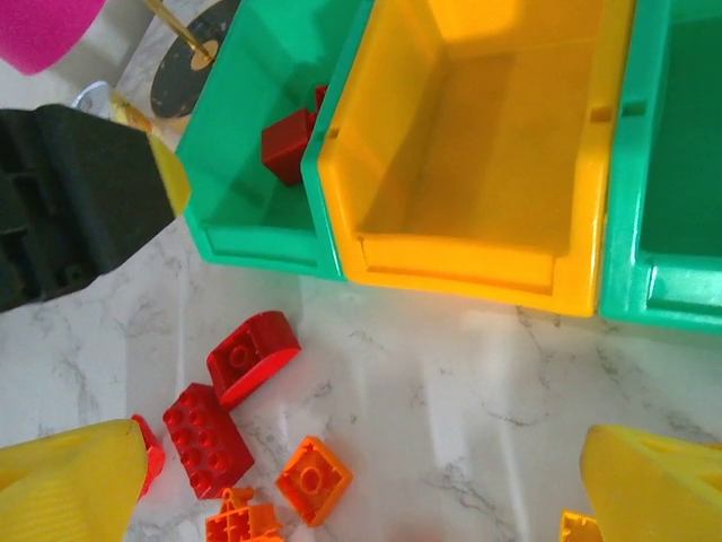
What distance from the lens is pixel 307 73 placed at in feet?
1.13

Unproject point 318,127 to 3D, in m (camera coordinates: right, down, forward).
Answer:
(-0.021, -0.072, 0.218)

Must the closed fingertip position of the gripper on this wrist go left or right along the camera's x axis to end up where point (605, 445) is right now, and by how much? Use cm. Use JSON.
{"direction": "right", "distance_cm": 4.7}

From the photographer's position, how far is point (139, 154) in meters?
0.17

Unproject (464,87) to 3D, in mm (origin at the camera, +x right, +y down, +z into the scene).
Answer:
(66, -118, 280)

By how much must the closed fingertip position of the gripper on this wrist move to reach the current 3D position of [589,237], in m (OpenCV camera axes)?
(0.083, -0.050, 0.068)

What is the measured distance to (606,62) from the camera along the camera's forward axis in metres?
0.16

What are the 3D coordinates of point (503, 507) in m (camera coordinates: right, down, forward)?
(0.062, 0.102, 0.192)

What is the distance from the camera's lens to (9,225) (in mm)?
135

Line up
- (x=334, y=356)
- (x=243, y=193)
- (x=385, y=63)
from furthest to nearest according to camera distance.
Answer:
(x=243, y=193)
(x=334, y=356)
(x=385, y=63)

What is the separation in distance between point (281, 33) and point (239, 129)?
0.08m

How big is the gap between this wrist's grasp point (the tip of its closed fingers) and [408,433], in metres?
0.14

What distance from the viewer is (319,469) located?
8.99 inches

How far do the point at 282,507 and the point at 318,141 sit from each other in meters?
0.20

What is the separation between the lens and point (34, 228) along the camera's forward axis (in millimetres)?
144

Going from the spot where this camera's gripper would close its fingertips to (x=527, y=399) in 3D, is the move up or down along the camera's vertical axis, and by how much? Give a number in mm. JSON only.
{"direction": "down", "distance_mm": 21}

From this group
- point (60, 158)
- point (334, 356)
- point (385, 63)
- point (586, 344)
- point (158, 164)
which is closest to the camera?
point (60, 158)

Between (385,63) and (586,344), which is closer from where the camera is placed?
(586,344)

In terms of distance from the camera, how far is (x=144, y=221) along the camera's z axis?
0.560 ft

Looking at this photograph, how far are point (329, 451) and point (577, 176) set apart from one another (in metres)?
0.18

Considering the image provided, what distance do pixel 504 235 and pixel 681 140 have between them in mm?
91

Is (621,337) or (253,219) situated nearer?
(621,337)

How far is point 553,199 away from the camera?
0.23 m

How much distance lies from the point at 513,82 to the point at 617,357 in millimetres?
168

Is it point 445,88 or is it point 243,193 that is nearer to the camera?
point 445,88

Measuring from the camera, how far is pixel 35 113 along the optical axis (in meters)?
0.15

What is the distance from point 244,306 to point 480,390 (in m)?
0.17
